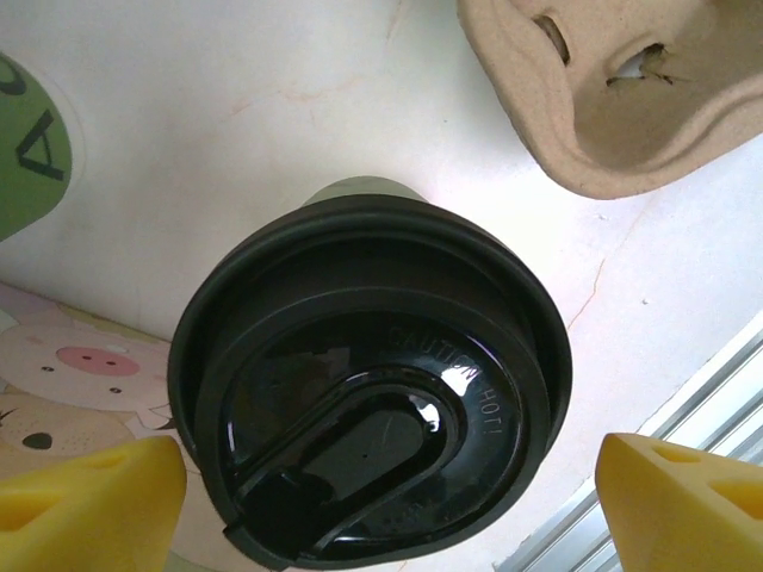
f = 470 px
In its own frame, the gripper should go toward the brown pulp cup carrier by 8.2 cm to the right and 6.2 cm up.
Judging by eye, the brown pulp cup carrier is 16.2 cm from the camera.
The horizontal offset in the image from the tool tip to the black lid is 0.3 cm to the left.
